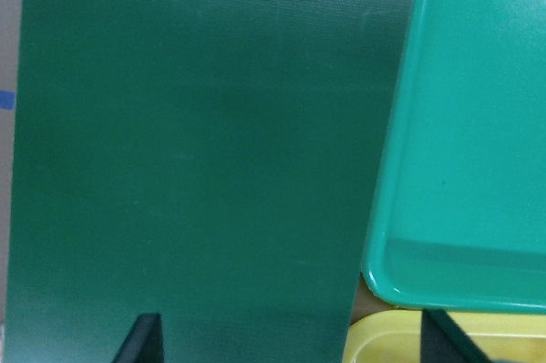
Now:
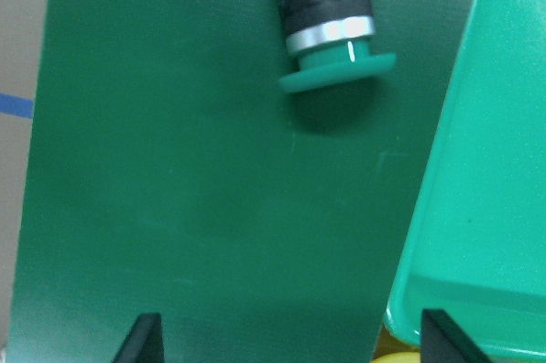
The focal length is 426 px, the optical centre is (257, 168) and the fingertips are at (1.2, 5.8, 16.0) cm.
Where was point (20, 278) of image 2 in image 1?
[14, 269]
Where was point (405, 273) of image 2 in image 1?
[383, 236]
